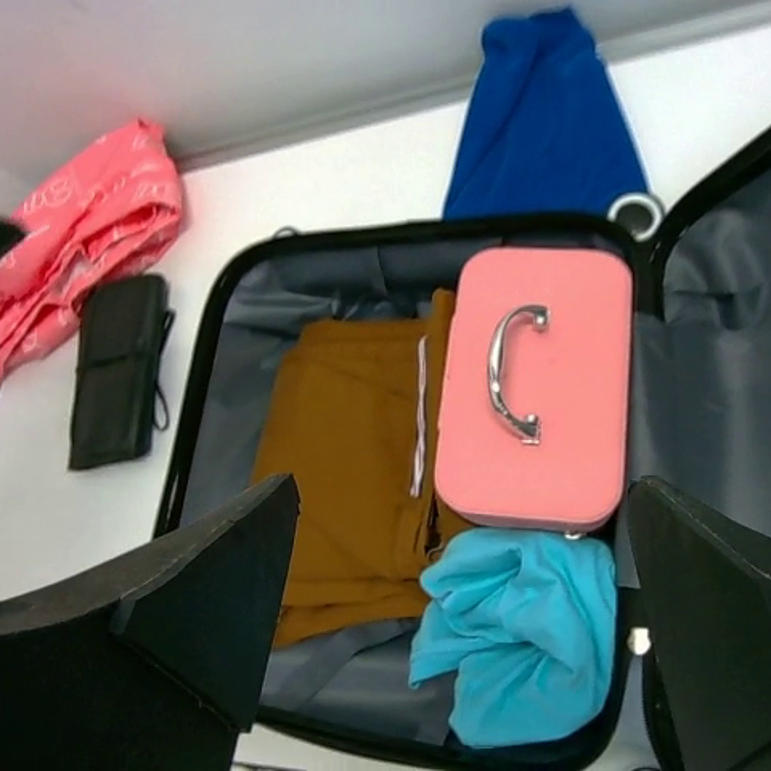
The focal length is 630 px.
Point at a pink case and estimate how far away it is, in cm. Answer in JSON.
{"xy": [542, 322], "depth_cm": 42.6}
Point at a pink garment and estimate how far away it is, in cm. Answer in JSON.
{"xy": [101, 217], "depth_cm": 80.6}
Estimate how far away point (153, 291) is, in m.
0.78
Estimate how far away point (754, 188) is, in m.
0.46
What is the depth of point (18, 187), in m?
1.02
